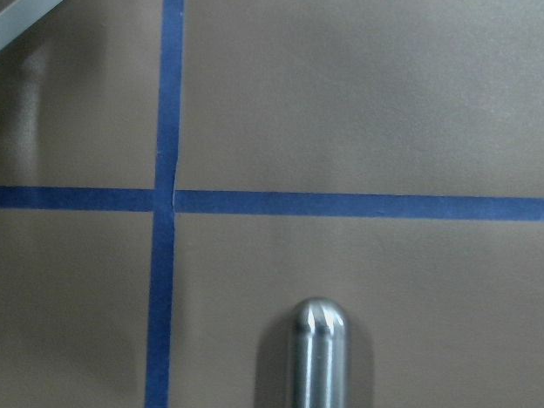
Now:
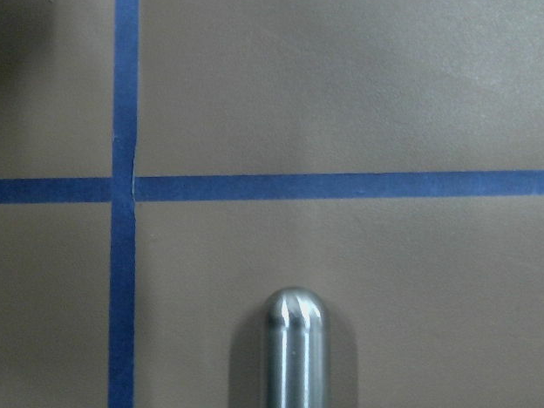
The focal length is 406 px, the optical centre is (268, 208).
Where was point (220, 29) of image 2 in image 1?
[257, 57]
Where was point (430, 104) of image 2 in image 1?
[448, 133]
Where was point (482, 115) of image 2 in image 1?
[496, 145]
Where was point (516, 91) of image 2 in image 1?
[528, 124]
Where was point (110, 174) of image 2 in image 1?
[152, 186]
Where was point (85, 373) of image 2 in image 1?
[123, 368]
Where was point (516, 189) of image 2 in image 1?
[525, 214]
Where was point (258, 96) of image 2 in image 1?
[290, 120]
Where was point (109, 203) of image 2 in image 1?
[151, 213]
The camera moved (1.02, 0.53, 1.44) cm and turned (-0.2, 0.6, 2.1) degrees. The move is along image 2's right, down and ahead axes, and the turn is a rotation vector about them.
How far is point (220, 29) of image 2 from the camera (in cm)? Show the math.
In image 1: (257, 57)
Lens distortion: small
With the camera's turn undone = (257, 57) rotated by (0.2, -0.6, -2.1) degrees = (247, 56)
Parallax in x = 247 − 220 = 27 px
Pixels from centre = 247 − 268 = -21 px
Depth = (focal length × move right − pixels from centre × move ahead) / parallax = (406 × 1.02 − (-21) × 1.44) / 27 = (414.12 − (-30.24)) / 27 = 444.36 / 27 = 16.5 cm
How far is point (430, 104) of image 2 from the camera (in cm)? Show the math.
In image 1: (448, 133)
Lens distortion: small
With the camera's turn undone = (448, 133) rotated by (0.2, -0.6, -2.1) degrees = (440, 125)
Parallax in y = 125 − 104 = 21 px
Pixels from centre = 125 − 208 = -83 px
Depth = (focal length × move down − pixels from centre × move ahead) / parallax = (406 × 0.53 − (-83) × 1.44) / 21 = (215.18 − (-119.52)) / 21 = 334.7 / 21 = 15.9 cm
